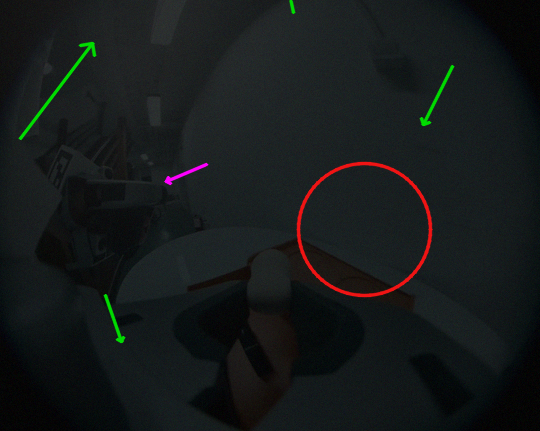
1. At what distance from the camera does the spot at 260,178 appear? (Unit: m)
~0.598 metres
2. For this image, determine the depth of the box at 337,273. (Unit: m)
~0.185 metres
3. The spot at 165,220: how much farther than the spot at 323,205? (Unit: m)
~2.058 metres
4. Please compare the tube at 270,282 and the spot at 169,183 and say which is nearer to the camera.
The tube at 270,282
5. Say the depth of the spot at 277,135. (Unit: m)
~0.465 metres
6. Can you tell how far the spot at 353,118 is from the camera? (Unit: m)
~0.261 metres
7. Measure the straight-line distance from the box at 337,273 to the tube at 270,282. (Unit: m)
~0.146 metres
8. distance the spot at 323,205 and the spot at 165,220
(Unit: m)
~3.334 metres
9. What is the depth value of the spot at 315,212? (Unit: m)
~0.425 metres
